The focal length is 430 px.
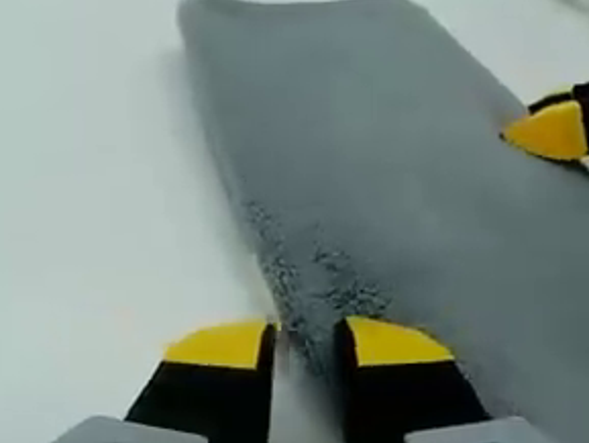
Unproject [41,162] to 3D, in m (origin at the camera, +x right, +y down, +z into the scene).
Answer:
(-0.105, -0.019, 0.157)

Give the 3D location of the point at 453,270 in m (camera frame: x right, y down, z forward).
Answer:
(0.054, 0.019, 0.142)

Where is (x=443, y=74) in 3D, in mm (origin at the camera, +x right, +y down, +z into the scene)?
(83, -79, 220)

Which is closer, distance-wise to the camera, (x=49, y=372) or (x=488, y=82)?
(x=49, y=372)

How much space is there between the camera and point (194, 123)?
0.621 feet

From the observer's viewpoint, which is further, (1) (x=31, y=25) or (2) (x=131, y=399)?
(1) (x=31, y=25)

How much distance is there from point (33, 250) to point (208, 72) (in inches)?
4.24

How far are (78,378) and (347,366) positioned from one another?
78 mm

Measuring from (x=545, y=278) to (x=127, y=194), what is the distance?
16.2 centimetres

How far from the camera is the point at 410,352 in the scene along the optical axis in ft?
0.313

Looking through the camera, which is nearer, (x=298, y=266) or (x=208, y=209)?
(x=298, y=266)

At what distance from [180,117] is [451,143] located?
0.125 meters

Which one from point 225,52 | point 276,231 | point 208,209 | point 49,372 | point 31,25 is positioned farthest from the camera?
point 31,25

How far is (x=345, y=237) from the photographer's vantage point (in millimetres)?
143

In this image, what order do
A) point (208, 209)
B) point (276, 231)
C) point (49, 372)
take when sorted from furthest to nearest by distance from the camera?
1. point (208, 209)
2. point (276, 231)
3. point (49, 372)

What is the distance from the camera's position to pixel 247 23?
206mm

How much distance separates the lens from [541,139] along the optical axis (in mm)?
192

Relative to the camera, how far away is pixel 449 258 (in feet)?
0.475

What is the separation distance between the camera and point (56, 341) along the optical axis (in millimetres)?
116

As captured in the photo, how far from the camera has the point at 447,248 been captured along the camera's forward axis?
0.483ft

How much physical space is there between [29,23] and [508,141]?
0.965ft

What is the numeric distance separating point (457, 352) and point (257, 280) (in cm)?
6.9

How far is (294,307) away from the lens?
0.127 metres
